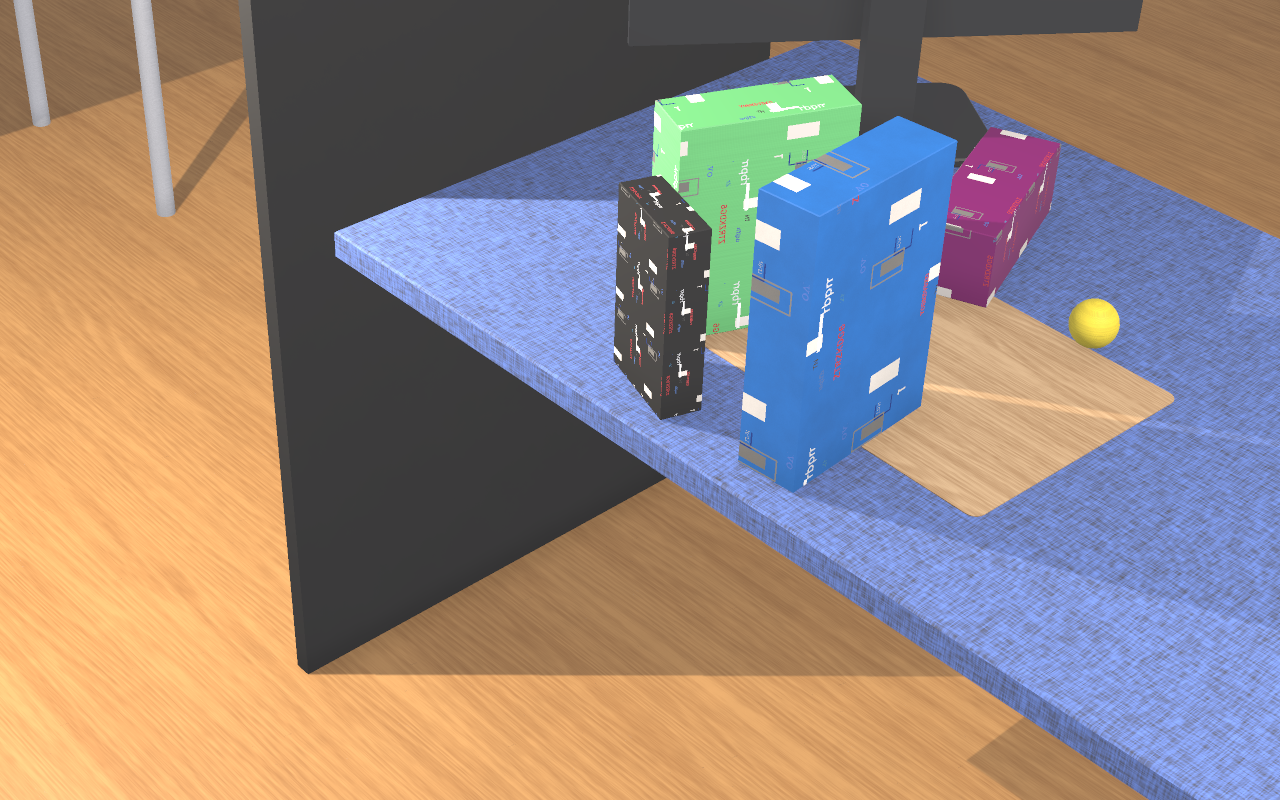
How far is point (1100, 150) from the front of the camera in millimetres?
3322

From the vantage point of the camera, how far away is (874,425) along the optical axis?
158.8 centimetres

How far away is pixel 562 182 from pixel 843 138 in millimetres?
368

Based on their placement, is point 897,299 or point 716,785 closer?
point 897,299

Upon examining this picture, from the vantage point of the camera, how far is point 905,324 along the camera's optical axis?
1556mm

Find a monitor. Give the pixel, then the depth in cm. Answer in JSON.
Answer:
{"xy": [881, 42], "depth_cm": 194.3}

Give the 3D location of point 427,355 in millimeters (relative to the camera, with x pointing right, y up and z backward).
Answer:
(-227, 48, -2138)

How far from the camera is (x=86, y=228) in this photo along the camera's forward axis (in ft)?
9.881

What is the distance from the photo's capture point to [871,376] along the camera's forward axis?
5.085 feet

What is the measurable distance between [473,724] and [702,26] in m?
0.793

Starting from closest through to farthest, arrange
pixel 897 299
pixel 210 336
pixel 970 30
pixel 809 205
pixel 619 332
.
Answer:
pixel 809 205 → pixel 897 299 → pixel 619 332 → pixel 970 30 → pixel 210 336

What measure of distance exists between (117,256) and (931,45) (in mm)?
1532

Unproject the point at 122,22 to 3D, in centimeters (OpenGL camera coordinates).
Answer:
(-93.2, 68.0, -360.5)

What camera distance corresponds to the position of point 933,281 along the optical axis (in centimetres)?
156.0

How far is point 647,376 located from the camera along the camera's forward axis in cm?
161.3

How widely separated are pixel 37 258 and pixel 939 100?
1.478m

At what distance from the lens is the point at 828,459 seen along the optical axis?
155.5cm

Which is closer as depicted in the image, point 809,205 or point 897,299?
point 809,205
